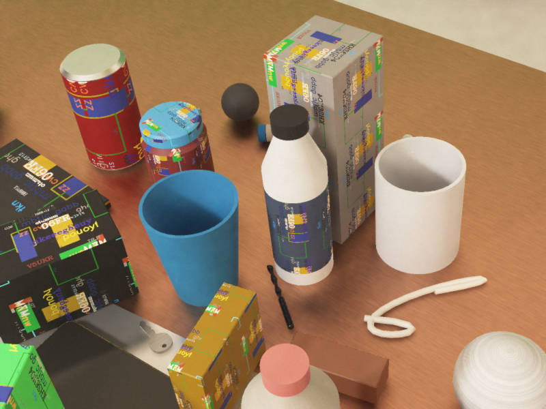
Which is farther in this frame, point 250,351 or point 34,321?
point 34,321

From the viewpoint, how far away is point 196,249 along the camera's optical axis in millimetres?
631

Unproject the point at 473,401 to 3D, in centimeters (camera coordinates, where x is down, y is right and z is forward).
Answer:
(13.7, 14.0, 54.7)

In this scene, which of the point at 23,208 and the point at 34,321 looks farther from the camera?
the point at 23,208

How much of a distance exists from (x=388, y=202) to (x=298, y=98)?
115mm

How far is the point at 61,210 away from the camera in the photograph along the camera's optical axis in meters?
0.694

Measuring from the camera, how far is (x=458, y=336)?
645mm

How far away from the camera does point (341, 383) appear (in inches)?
23.87

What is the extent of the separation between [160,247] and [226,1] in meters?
0.561

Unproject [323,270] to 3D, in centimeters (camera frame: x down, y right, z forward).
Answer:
(5.9, 4.5, 69.8)

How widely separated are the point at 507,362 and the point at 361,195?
23.6 centimetres

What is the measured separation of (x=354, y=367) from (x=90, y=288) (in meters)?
0.240

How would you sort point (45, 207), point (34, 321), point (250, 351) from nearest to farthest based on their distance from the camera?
point (250, 351) → point (34, 321) → point (45, 207)

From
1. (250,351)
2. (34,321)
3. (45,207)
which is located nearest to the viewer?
(250,351)

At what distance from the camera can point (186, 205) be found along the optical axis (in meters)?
0.697

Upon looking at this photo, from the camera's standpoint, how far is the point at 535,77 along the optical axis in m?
0.899

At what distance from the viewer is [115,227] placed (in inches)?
26.40

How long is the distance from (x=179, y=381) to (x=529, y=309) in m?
0.300

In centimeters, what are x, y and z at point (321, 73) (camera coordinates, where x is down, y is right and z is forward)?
(-10.2, 3.8, 61.4)

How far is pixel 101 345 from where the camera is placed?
663 mm

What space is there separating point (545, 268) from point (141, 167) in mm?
423

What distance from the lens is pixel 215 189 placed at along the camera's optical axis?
682 millimetres
